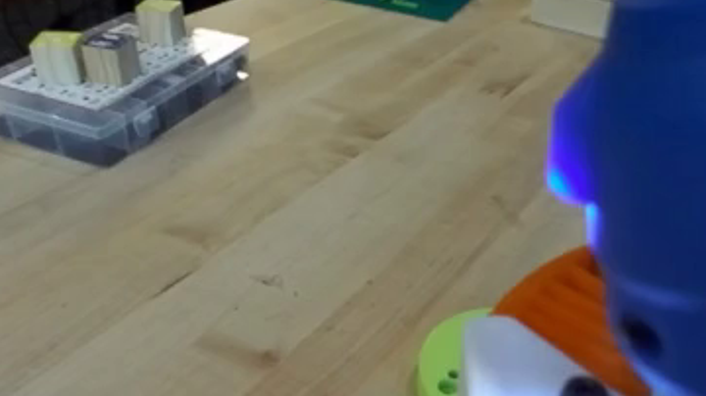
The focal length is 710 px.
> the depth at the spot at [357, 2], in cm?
84.1 centimetres
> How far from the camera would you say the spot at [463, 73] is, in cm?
69.2 centimetres
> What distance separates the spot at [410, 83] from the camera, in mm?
668 millimetres
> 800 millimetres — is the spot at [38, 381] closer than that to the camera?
Yes
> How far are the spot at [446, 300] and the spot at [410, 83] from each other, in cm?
29.9 centimetres
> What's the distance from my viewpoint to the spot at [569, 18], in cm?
78.6 centimetres
